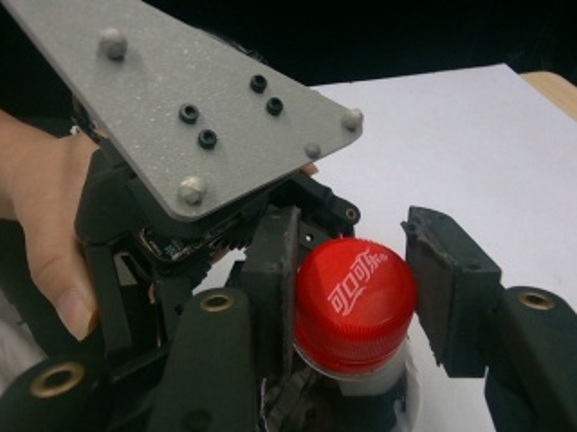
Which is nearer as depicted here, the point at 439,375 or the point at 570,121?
the point at 439,375

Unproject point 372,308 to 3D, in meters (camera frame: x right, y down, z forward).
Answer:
(0.019, 0.021, 0.088)

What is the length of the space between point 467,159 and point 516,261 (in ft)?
0.45

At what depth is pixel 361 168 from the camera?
15.85 inches

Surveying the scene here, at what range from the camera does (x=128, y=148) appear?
0.363 ft

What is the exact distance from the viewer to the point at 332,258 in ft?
0.32

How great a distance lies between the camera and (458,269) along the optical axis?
72mm

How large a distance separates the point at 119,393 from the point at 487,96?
0.55 metres

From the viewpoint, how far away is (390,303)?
89mm

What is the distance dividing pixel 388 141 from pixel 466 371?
1.253ft

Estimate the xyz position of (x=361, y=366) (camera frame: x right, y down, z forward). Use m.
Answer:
(0.017, 0.035, 0.091)

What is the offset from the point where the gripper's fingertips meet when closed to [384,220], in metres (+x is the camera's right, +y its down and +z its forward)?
(0.071, -0.002, 0.242)

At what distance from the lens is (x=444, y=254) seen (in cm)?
7.8

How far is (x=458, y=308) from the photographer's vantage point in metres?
0.07

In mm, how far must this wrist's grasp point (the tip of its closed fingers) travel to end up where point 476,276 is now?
45

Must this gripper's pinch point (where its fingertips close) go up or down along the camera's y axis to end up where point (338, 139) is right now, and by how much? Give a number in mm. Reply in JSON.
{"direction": "up", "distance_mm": 33}

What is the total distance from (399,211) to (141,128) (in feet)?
0.94

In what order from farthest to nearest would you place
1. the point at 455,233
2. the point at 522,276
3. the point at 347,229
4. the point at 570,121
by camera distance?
the point at 570,121, the point at 522,276, the point at 347,229, the point at 455,233

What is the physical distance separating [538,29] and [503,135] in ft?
3.95

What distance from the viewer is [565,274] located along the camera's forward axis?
0.30 m

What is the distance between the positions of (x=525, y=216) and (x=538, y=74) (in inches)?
13.48

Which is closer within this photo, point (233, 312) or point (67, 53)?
point (233, 312)

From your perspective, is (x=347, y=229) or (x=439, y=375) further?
(x=439, y=375)

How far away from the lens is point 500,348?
0.07m

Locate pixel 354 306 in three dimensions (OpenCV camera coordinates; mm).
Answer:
(15, 21, 88)

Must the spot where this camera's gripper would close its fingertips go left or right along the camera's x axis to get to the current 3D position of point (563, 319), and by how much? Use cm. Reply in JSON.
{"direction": "right", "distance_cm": 2.7}

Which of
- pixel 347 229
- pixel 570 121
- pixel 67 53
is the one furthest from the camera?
pixel 570 121
